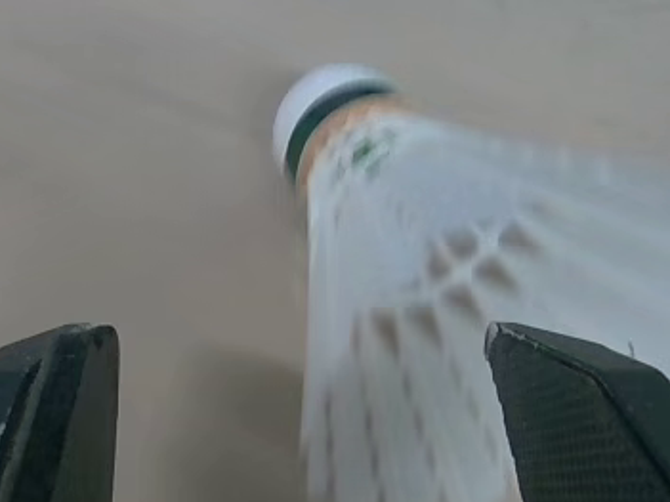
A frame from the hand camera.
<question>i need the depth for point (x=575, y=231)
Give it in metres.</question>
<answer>Approximately 0.147m</answer>
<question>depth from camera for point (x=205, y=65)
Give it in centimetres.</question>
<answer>Approximately 17.1cm</answer>
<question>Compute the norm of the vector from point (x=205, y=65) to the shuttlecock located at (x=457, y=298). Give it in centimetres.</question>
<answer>Approximately 7.9cm</answer>
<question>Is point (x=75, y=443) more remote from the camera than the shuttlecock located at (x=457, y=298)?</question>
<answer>No</answer>
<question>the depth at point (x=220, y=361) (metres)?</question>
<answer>Approximately 0.121m</answer>
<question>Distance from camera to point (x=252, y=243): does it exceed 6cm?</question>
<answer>Yes</answer>
